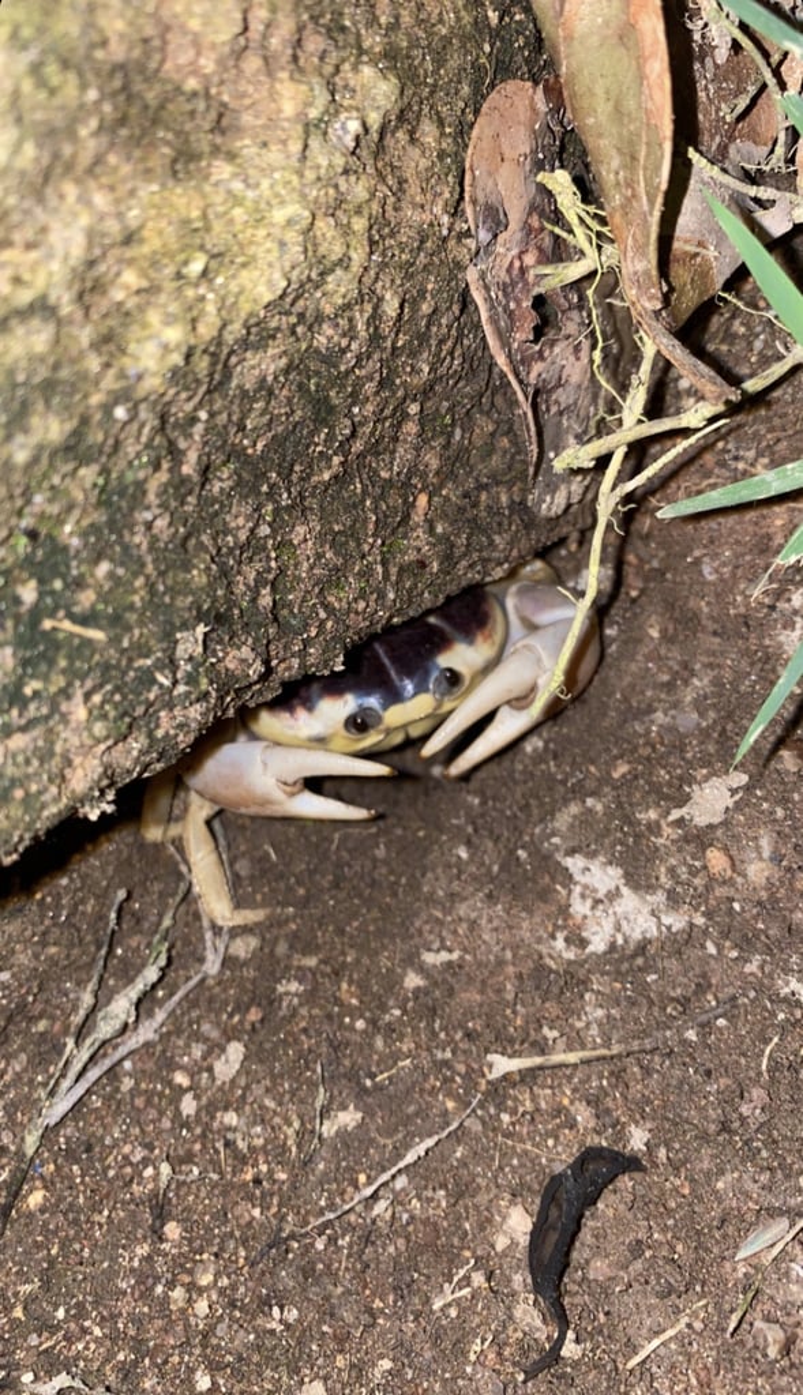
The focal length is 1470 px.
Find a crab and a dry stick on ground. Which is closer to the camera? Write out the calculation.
Crab: at (378, 718), depth ≈ 28.9 cm
Dry stick on ground: at (603, 1052), depth ≈ 23.5 cm
Comparison: 23.5 < 28.9
Answer: dry stick on ground
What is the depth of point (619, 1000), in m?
0.239
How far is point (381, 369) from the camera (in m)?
0.202
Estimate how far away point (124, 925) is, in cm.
27.0
